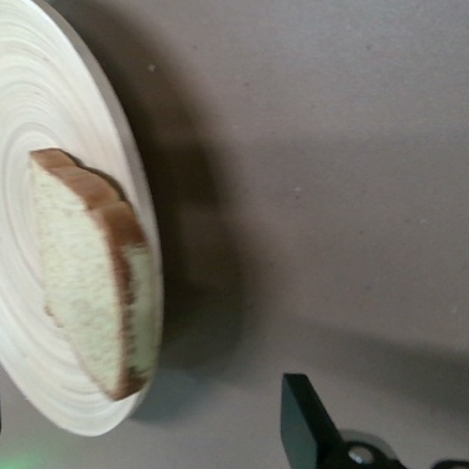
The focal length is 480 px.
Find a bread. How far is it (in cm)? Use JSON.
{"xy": [92, 238], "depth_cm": 21.3}
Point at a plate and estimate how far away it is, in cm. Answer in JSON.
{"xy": [15, 83], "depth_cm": 30.1}
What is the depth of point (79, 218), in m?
0.221
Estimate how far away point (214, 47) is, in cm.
21.3
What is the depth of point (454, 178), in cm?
15.5
